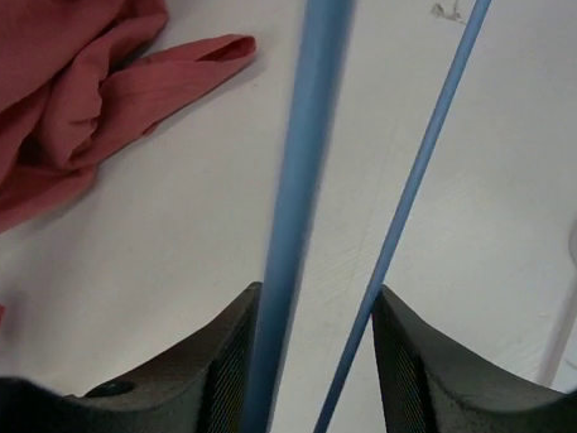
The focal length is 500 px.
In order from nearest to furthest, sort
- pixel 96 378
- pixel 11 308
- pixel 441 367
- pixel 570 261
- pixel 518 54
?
pixel 441 367, pixel 570 261, pixel 518 54, pixel 96 378, pixel 11 308

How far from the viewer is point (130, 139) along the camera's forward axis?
0.424 m

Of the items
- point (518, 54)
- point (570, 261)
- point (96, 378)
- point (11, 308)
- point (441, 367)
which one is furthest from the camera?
point (11, 308)

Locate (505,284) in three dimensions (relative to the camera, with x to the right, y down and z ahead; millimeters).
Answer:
(155, 49, 342)

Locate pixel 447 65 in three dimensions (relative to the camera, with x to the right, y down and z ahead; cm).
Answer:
(12.4, -11.8, 38.1)

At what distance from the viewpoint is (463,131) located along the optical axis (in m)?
0.368

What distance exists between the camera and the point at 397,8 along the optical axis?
1.311 feet

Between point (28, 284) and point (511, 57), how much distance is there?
1.440 ft

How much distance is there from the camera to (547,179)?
13.66 inches

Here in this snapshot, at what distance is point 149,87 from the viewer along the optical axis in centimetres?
39.9

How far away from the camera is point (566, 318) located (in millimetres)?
325

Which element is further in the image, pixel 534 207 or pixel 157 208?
pixel 157 208

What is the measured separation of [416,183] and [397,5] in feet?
0.494

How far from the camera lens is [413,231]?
0.365 m

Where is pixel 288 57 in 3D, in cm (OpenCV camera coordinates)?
(0.1, -13.2, 41.6)

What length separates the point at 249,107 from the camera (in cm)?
41.7

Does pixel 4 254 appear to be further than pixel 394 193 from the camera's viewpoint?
Yes

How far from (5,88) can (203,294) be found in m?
0.194

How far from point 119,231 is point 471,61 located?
31.7 centimetres

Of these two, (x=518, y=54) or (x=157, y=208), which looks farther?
(x=157, y=208)

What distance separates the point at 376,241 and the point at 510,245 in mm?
96

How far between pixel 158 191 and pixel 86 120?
79mm

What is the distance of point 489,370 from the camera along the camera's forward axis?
80 mm
